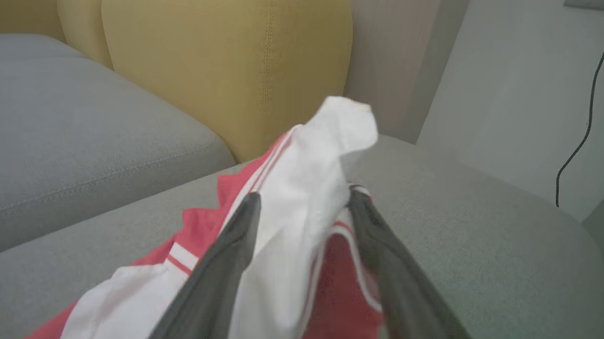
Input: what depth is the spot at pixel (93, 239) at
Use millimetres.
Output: 218 millimetres or so.
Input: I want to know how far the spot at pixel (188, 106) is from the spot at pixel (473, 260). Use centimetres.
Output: It's about 71.9 centimetres.
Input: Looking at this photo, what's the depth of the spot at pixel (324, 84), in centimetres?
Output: 58.4 centimetres from the camera.
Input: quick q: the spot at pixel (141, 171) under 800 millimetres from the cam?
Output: yes
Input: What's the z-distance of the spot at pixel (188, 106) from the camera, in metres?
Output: Maybe 0.679 metres.
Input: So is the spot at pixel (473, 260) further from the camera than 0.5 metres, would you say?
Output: no
